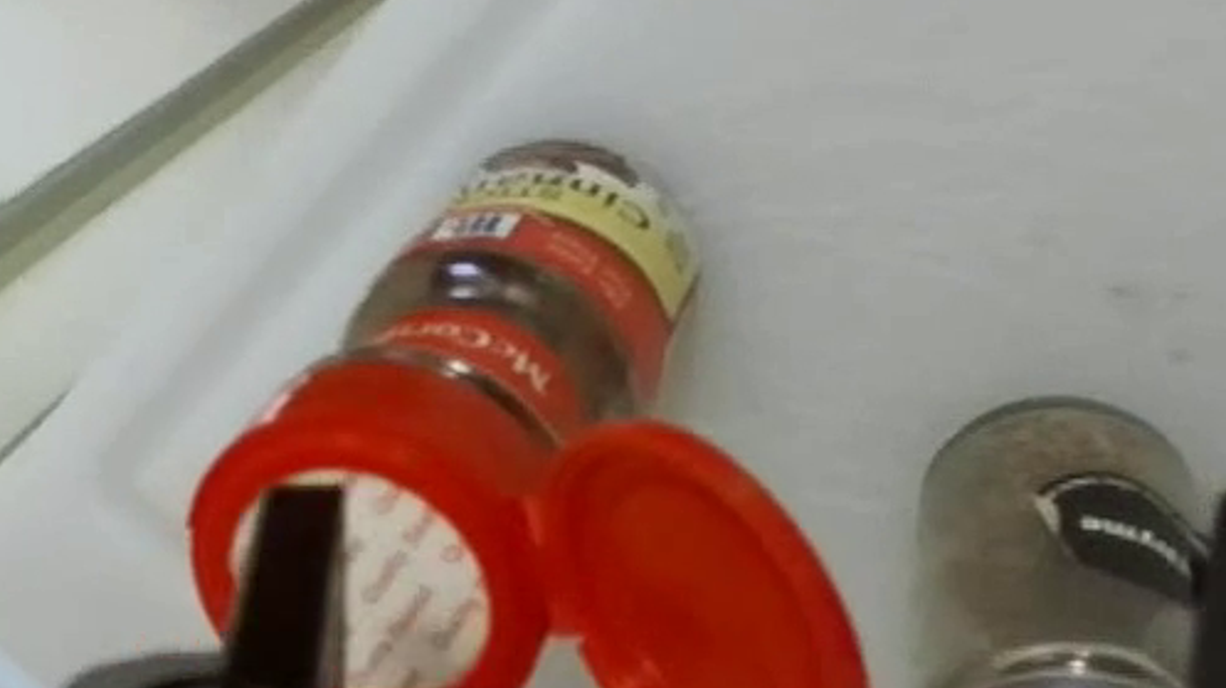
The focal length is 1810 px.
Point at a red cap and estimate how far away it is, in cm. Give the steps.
Location: (630, 538)
Endpoints: (190, 513), (858, 648)
Span in the image = √((858 - 190)² + (648 - 513)²) = 682 px
Physical span ≈ 7.6 cm
Distance from the camera = focal length · physical span / span in the image = 1810 · 7.6 / 682 = 20.2 cm
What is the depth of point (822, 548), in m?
0.308
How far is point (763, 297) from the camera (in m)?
0.294
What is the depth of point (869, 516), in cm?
30.3
